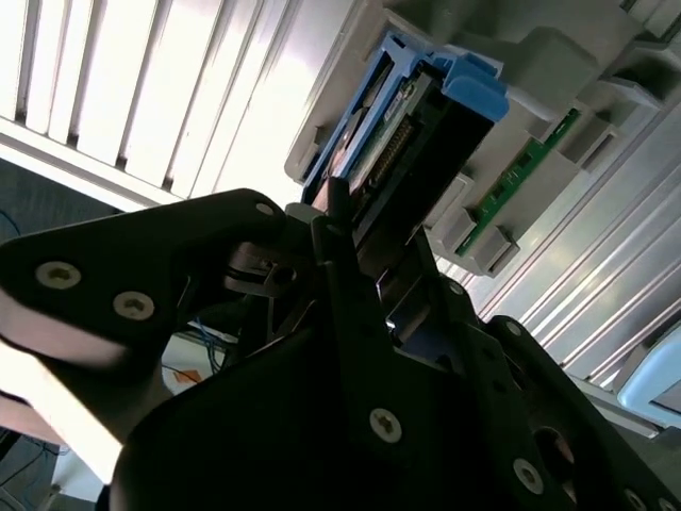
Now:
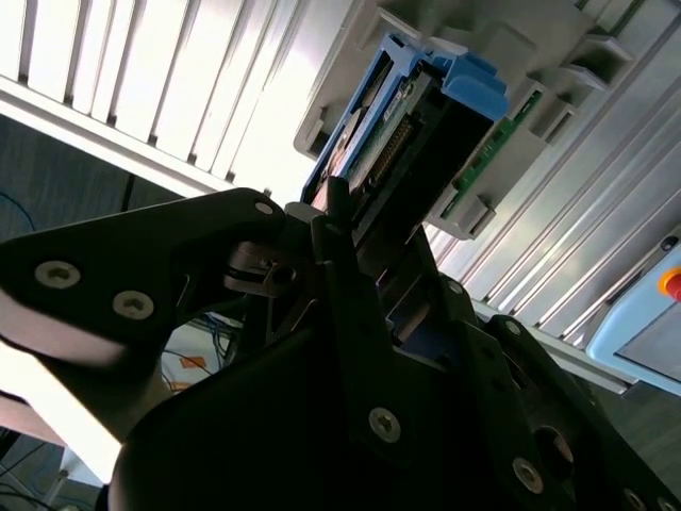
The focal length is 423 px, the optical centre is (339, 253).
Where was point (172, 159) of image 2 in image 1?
[145, 184]
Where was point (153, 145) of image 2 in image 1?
[122, 169]
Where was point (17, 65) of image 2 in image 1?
out of view
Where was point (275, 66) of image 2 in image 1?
[262, 77]
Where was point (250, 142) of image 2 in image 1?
[235, 164]
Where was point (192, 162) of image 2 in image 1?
[167, 187]
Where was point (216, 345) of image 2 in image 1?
[211, 360]
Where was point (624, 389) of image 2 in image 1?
[655, 433]
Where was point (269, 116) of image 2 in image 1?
[256, 135]
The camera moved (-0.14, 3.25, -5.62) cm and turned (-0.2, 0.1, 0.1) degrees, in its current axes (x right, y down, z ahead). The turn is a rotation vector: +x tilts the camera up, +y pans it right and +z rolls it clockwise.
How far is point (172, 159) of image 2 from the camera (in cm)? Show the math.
Same point in image 1: (145, 184)
Lens distortion: small
Without the rotation = (145, 184) rotated by (0.2, -0.1, -0.1) degrees = (144, 183)
Disparity in x = 144 - 172 = -28 px
Pixels from centre = 144 - 339 = -195 px
Depth = (focal length * move right - pixels from centre * move ahead) / disparity = (423 * (-0.14) - (-195) * (-5.62)) / (-28) = (-59.22 - 1095.9) / (-28) = -1155.12 / (-28) = 41.3 cm
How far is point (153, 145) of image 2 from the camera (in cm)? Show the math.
Same point in image 1: (122, 169)
Lens distortion: small
Without the rotation = (122, 169) rotated by (0.2, -0.1, -0.1) degrees = (121, 168)
Disparity in x = 121 - 153 = -32 px
Pixels from centre = 121 - 339 = -218 px
Depth = (focal length * move right - pixels from centre * move ahead) / disparity = (423 * (-0.14) - (-218) * (-5.62)) / (-32) = (-59.22 - 1225.16) / (-32) = -1284.38 / (-32) = 40.1 cm
